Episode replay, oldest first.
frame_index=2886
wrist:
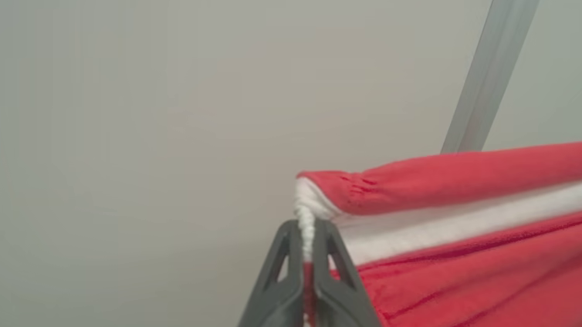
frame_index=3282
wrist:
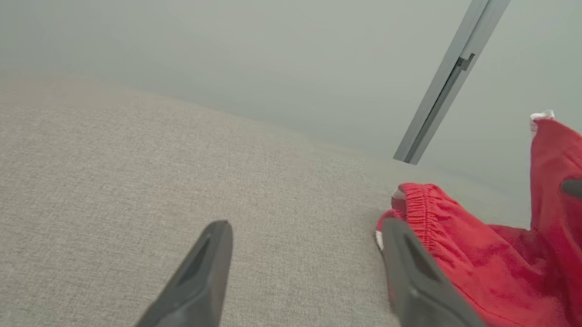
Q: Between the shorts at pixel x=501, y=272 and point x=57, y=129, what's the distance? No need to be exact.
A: 395 mm
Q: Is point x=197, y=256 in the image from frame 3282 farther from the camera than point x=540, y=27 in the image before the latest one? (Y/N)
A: N
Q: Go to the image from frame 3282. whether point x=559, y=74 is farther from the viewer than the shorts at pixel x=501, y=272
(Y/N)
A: Y
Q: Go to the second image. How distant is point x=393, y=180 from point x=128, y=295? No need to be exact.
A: 321 mm
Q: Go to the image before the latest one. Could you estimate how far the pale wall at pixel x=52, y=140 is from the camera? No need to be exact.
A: 277 mm
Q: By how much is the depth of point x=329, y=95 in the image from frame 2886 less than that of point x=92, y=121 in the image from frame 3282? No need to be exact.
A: 52 mm
